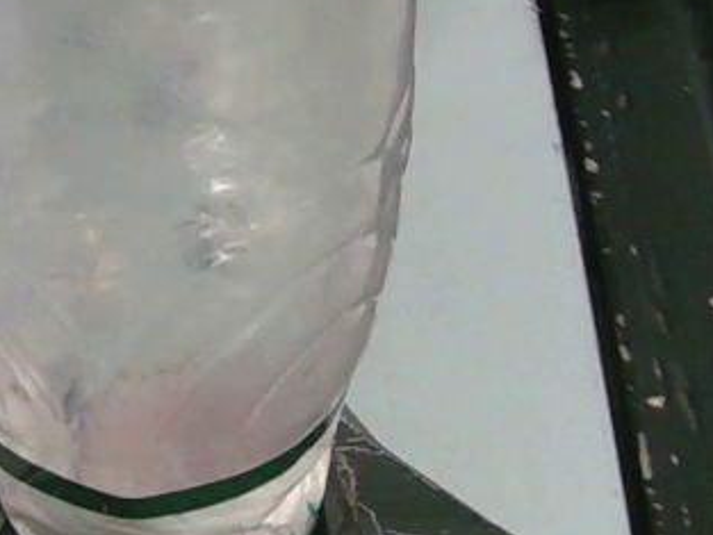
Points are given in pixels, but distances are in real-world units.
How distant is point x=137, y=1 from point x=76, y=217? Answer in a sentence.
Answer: The vector from point x=76, y=217 to point x=137, y=1 has a length of 1.7 cm.
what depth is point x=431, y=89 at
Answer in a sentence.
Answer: In camera coordinates, point x=431, y=89 has a depth of 37.1 cm.
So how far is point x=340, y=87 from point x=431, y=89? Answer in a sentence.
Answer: Measured in 3D, the distance from point x=340, y=87 to point x=431, y=89 is 29.4 cm.
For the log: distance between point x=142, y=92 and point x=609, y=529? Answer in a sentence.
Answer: As the crow flies, point x=142, y=92 to point x=609, y=529 is 27.9 cm.
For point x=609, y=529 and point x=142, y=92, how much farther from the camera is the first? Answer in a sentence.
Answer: In this image, point x=609, y=529 is behind point x=142, y=92 by roughly 24.6 cm.
